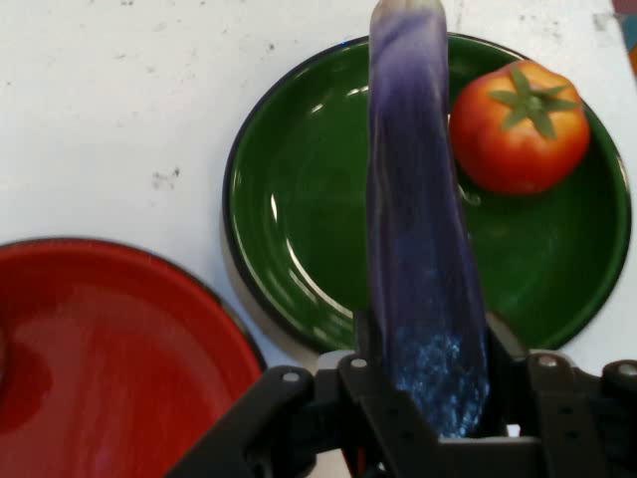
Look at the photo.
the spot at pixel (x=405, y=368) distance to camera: 162 millimeters
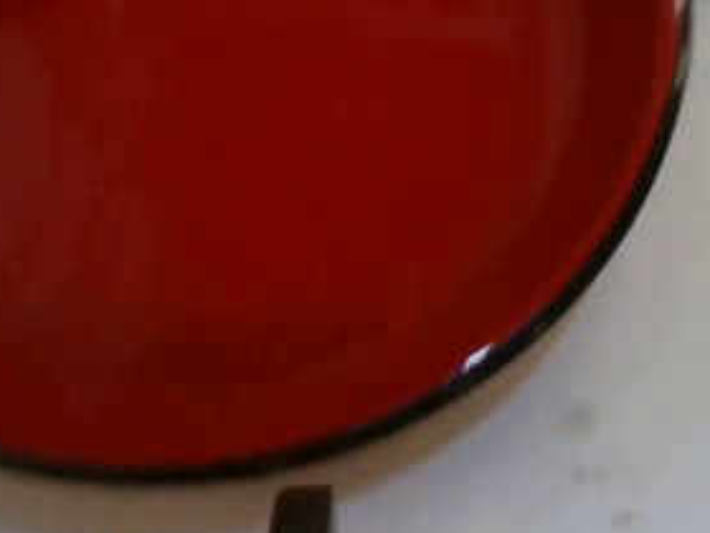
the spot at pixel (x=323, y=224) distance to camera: 383 millimeters
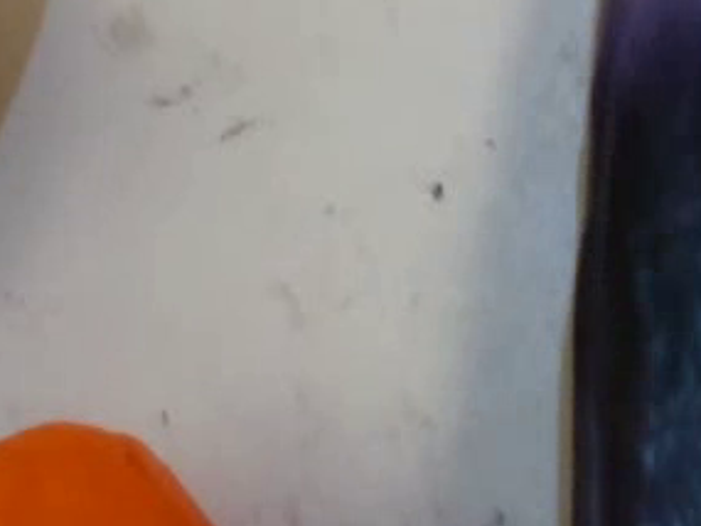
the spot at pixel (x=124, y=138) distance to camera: 263 millimeters
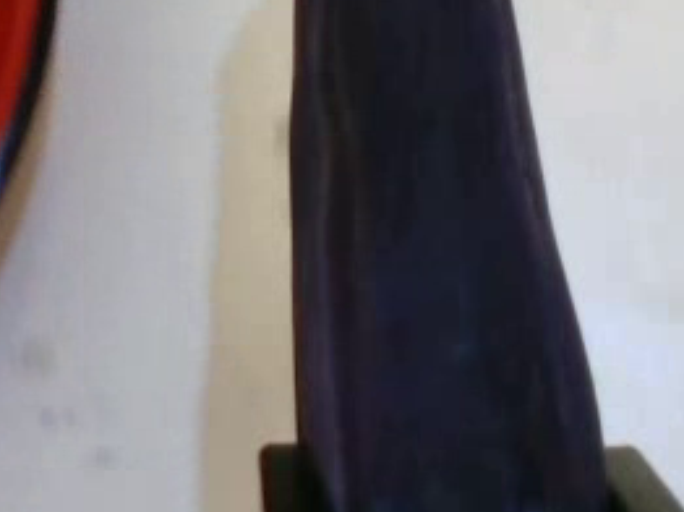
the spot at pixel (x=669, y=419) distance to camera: 323 millimeters
